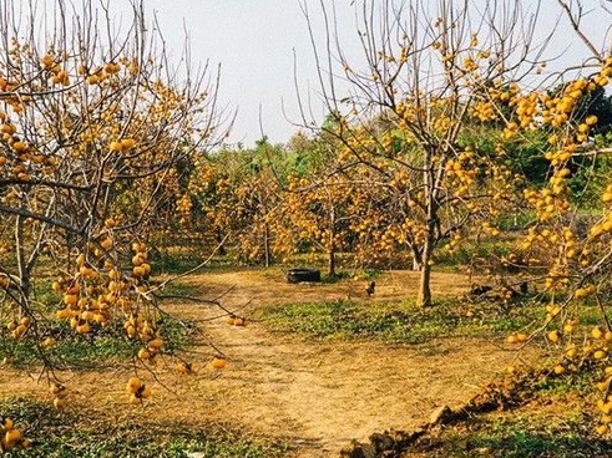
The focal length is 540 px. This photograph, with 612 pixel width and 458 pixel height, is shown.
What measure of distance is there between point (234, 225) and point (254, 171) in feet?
12.5

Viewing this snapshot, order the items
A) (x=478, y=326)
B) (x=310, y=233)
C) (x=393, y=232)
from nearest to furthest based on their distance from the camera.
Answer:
(x=478, y=326), (x=393, y=232), (x=310, y=233)

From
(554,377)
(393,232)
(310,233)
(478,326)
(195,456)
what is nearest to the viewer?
(195,456)

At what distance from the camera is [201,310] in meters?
9.04

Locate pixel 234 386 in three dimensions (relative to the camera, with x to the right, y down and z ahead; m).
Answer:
(-0.71, 1.57, 5.39)

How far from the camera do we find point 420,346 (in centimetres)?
654

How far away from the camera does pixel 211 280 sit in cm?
1176

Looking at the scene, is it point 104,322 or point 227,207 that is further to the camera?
point 227,207

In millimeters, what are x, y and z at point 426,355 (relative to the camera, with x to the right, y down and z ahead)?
(1365, 1432, 6196)

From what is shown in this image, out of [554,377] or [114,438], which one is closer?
[114,438]

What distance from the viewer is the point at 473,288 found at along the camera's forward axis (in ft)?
29.1

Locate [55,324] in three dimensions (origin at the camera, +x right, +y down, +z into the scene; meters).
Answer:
(-3.47, 1.32, 7.45)

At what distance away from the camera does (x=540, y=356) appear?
579cm

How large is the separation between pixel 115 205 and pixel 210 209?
284 centimetres

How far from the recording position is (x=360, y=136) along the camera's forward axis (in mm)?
9136

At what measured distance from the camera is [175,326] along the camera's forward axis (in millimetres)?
7782

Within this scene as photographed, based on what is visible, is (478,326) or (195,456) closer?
(195,456)

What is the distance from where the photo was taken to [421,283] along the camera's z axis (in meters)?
8.26

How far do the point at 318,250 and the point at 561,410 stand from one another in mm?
11221

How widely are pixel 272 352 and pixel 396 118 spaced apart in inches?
152

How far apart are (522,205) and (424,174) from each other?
1827 mm

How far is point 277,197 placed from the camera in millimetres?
13513

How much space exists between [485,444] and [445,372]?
174 centimetres
